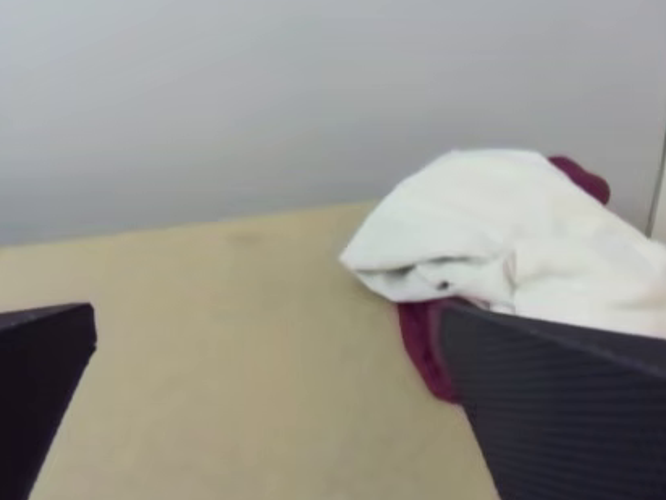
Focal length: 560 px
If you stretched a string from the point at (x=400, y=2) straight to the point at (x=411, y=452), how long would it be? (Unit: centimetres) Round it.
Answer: ~48 centimetres
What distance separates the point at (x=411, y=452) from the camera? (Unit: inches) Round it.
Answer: It's about 13 inches away.
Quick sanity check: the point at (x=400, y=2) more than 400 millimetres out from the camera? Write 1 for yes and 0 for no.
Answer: 1
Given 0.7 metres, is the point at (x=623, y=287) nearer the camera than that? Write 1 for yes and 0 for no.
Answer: 1
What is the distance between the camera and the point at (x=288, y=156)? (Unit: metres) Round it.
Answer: 0.67 metres.
